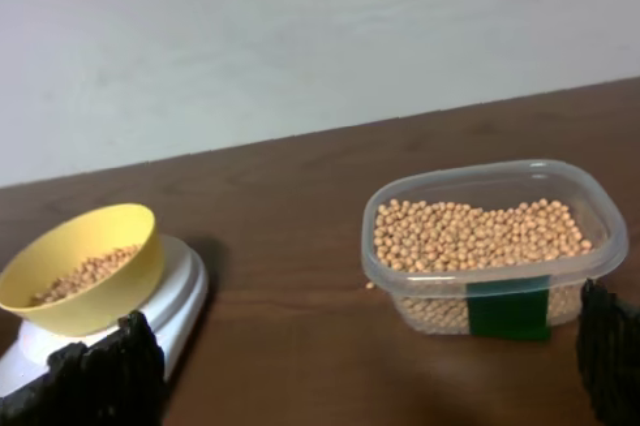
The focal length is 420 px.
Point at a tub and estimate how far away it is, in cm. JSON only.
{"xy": [494, 245], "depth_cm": 29.5}
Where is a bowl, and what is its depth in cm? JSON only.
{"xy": [77, 269], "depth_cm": 36.8}
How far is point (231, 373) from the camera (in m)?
0.305
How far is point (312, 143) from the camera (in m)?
0.606
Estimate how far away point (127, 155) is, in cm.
67.9
